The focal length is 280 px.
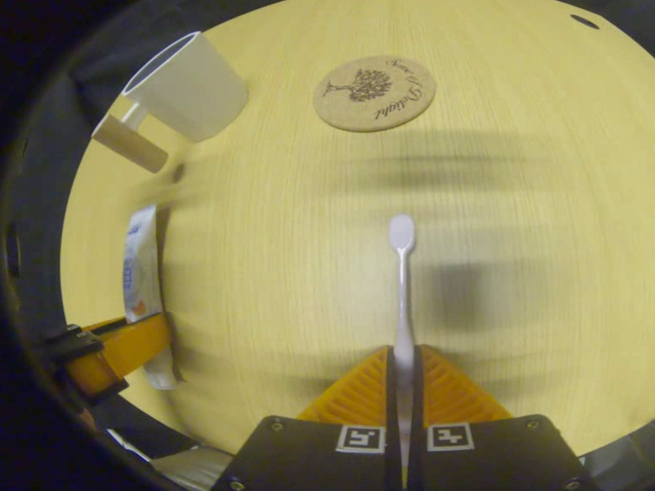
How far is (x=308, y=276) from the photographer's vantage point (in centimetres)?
17.0

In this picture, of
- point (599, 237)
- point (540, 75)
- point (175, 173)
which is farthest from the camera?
point (175, 173)

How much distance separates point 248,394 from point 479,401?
161mm

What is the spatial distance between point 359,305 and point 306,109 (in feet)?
0.569

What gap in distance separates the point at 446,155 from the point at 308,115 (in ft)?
0.370

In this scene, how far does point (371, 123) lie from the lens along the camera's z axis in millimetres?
177

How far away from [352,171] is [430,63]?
136mm

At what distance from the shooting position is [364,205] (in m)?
0.167

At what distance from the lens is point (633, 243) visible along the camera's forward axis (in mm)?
98

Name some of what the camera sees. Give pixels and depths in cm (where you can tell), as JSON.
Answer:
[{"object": "coaster", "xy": [374, 93], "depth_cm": 18.3}, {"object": "cup", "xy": [186, 88]}, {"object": "white toothbrush", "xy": [401, 280], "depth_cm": 14.9}]

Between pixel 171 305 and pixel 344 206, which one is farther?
pixel 171 305

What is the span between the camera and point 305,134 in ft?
0.635

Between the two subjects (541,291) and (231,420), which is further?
(231,420)

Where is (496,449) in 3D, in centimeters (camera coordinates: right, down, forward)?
(4.4, 6.8, 4.7)

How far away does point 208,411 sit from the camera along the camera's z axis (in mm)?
184

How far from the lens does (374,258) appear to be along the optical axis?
159 millimetres

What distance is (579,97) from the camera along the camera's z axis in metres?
0.125

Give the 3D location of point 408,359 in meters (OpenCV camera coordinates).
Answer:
(0.041, 0.069, 0.132)
